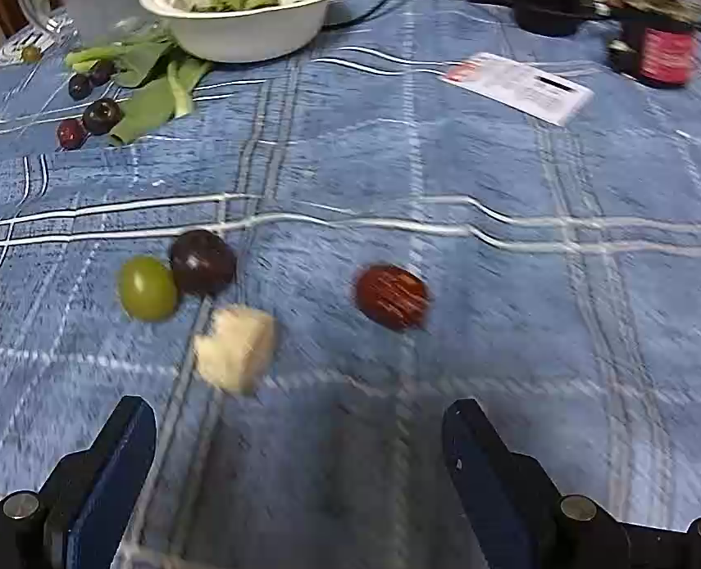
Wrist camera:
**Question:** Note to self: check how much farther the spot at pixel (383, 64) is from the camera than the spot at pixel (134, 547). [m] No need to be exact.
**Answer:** 0.17

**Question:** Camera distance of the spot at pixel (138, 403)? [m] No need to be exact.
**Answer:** 0.10

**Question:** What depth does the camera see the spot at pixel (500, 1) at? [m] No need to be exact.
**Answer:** 0.36

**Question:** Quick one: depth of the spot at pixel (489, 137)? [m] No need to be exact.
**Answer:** 0.24

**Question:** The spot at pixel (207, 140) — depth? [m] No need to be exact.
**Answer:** 0.27

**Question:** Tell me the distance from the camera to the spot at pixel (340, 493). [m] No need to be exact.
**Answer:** 0.14

